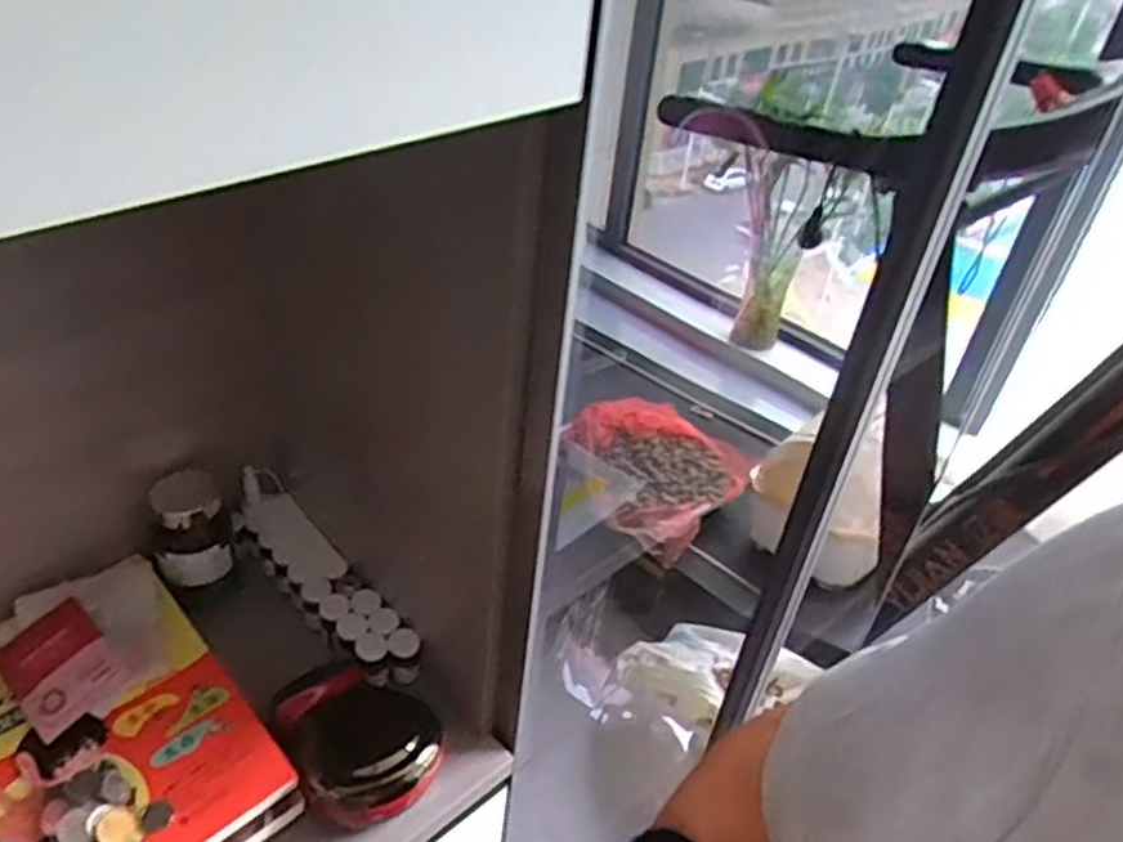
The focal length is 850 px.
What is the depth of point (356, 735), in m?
0.523
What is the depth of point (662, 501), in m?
1.694
